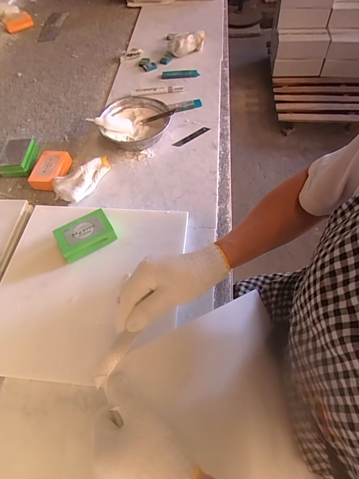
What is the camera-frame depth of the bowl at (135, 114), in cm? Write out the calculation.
Edge pixels: (98, 126), (167, 126)
Actual size across the line of sight ≈ 16.2 cm
Size in pixels = 167 − 98 = 69 px
Focal length ≈ 290 px
Distance from the camera = focal length × actual size ÷ size in pixels = 290 × 16.2 ÷ 69 = 68.1 cm
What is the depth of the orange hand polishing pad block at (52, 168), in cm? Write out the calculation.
Edge pixels: (61, 151), (39, 190)
Actual size across the line of sight ≈ 10.0 cm
Size in pixels = √((61 − 39)² + (190 − 151)²) = 45 px
Distance from the camera = focal length × actual size ÷ size in pixels = 290 × 10.0 ÷ 45 = 64.4 cm
